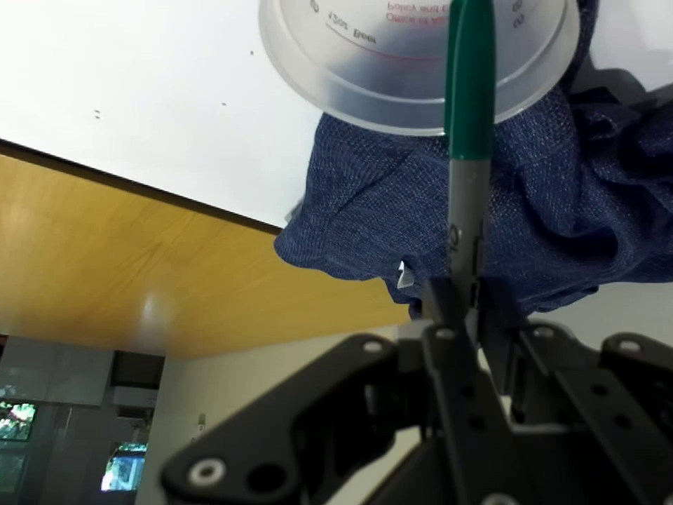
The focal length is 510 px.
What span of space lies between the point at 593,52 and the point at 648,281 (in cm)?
28.0

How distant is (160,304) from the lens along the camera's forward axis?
47.49 inches

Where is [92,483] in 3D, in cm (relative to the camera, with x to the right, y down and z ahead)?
(-190.7, 181.8, 417.6)

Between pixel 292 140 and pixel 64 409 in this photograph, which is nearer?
pixel 292 140

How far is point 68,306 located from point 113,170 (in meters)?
0.968

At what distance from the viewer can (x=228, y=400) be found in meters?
1.931

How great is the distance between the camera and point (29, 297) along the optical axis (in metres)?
1.294

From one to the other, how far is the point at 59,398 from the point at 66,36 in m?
4.774

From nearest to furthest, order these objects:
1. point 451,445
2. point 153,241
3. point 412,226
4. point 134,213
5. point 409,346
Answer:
point 451,445
point 409,346
point 412,226
point 134,213
point 153,241

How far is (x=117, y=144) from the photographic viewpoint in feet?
1.613

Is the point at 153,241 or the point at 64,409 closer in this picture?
the point at 153,241

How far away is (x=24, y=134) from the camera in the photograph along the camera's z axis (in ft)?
1.626

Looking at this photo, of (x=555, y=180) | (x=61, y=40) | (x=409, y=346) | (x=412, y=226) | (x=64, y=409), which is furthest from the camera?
(x=64, y=409)

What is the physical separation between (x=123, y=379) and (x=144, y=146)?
4469 millimetres

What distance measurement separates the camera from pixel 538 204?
0.358m

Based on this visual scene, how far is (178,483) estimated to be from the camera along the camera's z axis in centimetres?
8.1

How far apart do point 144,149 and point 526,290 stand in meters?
0.379

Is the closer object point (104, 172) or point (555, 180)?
point (555, 180)

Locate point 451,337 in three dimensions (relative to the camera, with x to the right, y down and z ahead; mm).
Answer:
(28, 21, 124)

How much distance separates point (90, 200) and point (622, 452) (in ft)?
2.156

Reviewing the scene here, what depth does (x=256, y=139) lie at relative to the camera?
1.486 ft

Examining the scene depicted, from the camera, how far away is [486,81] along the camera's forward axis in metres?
0.152

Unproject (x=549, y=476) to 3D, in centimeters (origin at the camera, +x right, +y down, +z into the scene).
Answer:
(3.5, 3.7, 8.3)
